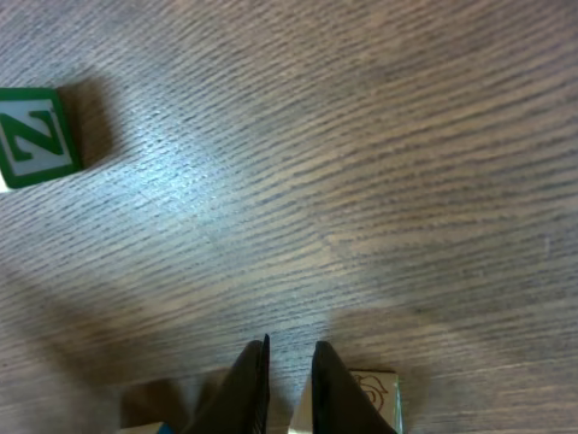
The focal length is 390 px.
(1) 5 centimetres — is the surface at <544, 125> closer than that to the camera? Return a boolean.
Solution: false
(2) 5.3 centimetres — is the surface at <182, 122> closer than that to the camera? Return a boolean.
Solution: false
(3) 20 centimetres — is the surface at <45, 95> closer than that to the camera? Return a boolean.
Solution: true
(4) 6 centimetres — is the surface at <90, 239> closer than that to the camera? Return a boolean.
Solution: false
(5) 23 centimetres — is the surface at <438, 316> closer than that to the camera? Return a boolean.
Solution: true
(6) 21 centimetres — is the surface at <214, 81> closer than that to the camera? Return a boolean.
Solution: true
